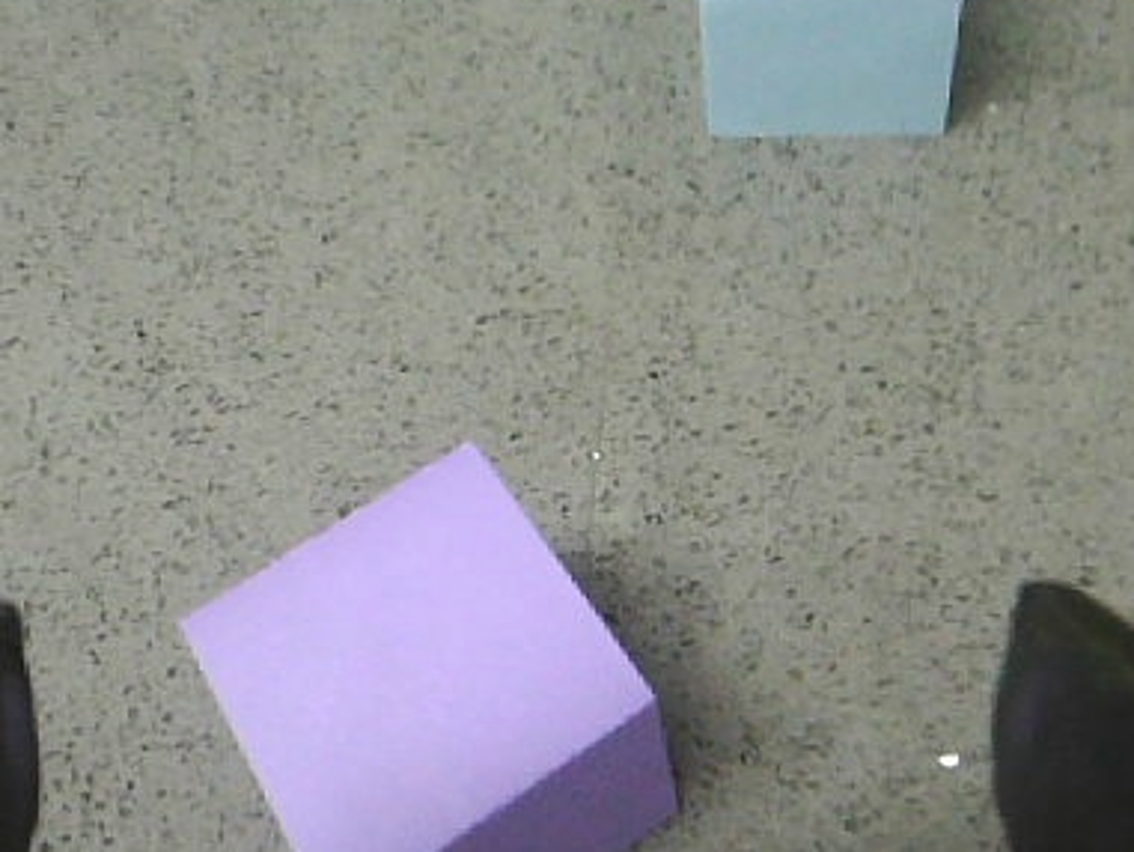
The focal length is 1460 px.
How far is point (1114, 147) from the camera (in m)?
0.362
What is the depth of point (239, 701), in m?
0.247
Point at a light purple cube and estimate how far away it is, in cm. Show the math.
Location: (430, 710)
Opposite edges: (281, 822), (602, 617)
Span in the image = sqrt((602 - 281)^2 + (822 - 617)^2) = 381 px
Real span ≈ 6.1 cm
Depth = focal length * real span / span in the image = 1460 * 6.1 / 381 = 23.4 cm
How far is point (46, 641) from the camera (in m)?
0.325
